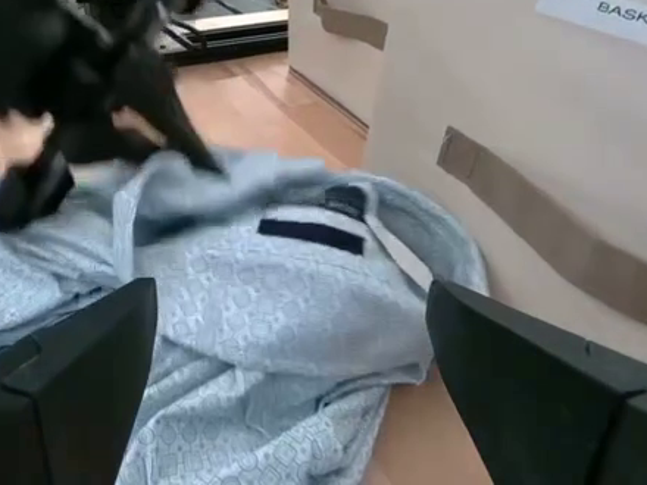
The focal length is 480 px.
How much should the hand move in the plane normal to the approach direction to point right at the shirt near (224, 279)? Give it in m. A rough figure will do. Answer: 0.03 m to the left and 0.04 m down.
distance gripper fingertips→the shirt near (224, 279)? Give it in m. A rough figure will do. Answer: 0.11 m.
